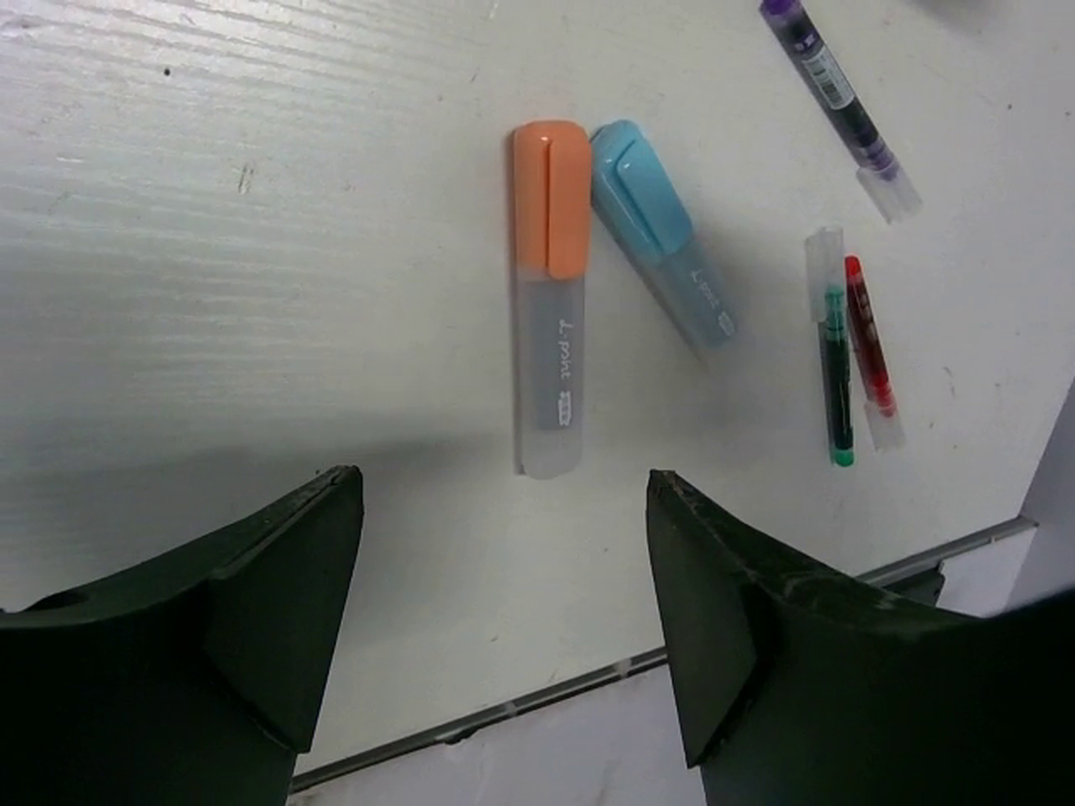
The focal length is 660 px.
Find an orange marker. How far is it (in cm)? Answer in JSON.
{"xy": [555, 160], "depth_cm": 19.0}
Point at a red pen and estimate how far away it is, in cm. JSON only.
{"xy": [882, 415], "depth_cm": 38.0}
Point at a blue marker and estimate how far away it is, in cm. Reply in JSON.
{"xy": [635, 202], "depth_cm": 21.1}
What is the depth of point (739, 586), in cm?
8.3
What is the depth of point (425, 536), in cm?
23.0
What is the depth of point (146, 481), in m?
0.174
